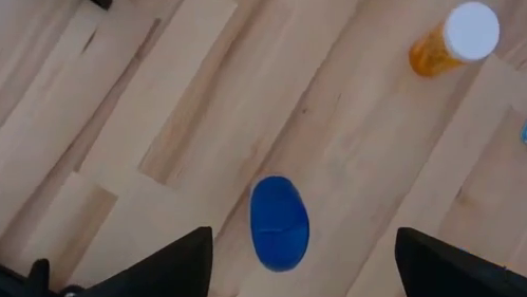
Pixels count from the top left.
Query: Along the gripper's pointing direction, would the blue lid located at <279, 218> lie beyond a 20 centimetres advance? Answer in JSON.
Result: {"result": false}
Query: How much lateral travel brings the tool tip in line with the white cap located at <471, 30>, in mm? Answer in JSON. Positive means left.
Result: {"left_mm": -143}
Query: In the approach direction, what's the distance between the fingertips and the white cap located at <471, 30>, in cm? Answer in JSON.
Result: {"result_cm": 19.8}
